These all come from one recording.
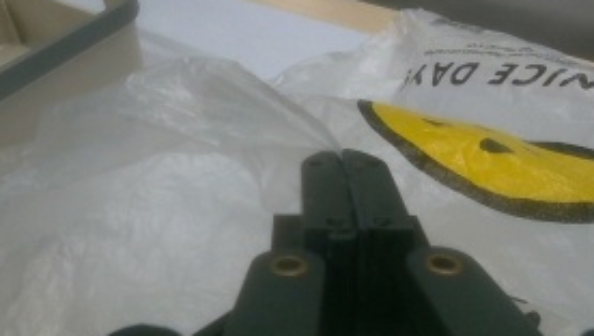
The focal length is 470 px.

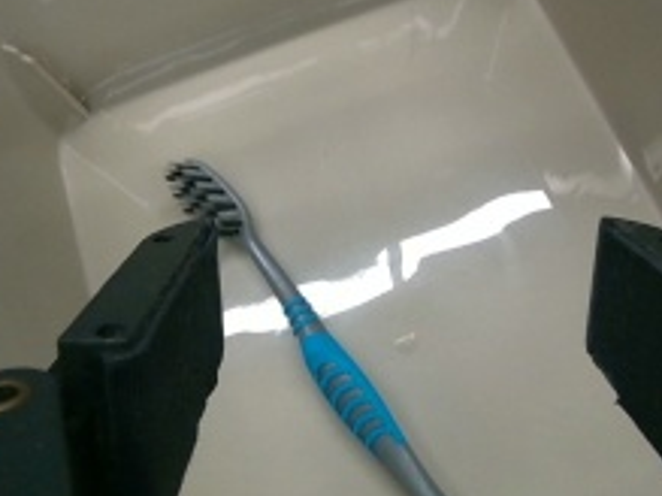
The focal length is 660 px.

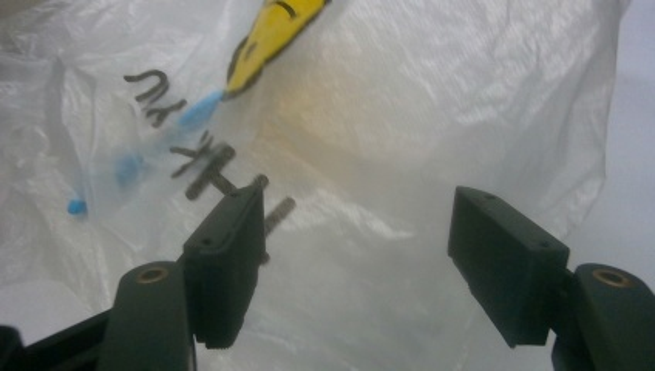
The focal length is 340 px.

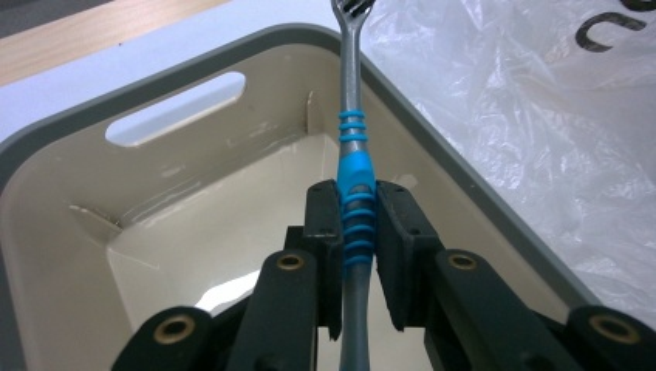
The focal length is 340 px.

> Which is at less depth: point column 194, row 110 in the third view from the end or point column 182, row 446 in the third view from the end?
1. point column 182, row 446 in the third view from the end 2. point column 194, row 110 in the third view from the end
1. point column 182, row 446 in the third view from the end
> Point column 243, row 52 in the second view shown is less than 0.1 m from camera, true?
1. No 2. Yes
1. No
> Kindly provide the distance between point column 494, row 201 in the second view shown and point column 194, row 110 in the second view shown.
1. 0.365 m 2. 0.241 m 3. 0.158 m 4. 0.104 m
4. 0.104 m
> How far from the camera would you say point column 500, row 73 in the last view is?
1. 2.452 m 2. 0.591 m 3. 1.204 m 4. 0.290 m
4. 0.290 m
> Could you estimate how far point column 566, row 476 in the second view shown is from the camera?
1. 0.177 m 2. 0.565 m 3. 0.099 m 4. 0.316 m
1. 0.177 m
